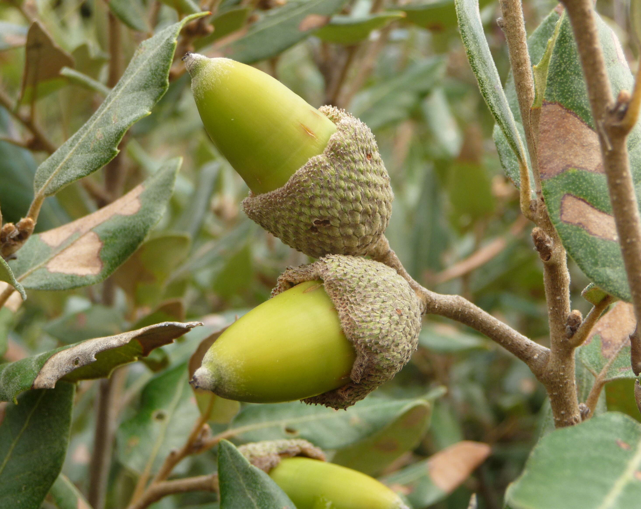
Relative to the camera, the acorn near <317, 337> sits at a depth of 11.2 cm.
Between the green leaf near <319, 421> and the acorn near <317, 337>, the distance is 4.8 cm.
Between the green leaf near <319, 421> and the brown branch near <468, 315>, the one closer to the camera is the brown branch.
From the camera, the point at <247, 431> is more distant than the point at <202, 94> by 4.2 cm.
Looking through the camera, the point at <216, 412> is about 14.4 cm away.
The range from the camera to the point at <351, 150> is 11.8 cm.
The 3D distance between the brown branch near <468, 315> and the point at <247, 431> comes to 5.2 cm.
